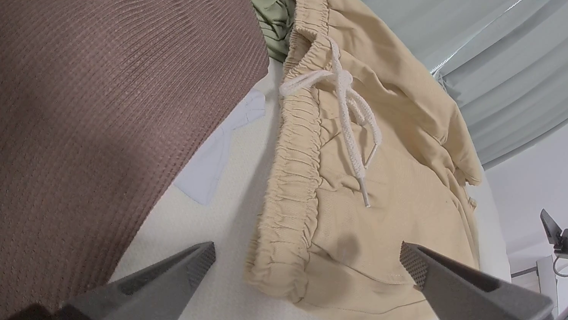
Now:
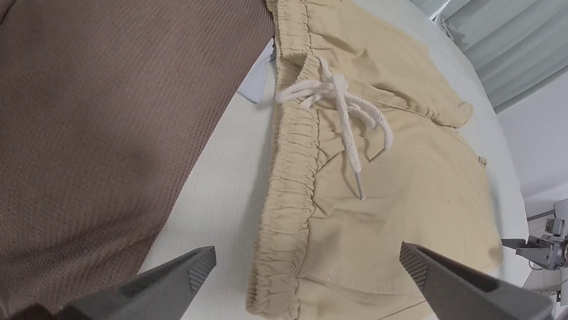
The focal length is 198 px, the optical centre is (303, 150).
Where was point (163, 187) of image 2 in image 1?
moved
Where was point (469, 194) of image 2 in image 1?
hidden
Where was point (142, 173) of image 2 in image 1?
moved
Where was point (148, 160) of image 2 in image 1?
moved
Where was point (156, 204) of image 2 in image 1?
moved
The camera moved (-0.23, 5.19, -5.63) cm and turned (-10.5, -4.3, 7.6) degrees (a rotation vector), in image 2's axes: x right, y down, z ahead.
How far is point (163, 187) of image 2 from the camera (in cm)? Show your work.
In image 1: it moved, so can't triangulate
Estimated depth ≈ 8.7 cm
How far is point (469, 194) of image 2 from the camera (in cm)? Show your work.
In image 1: hidden, so can't triangulate
Estimated depth ≈ 26.5 cm
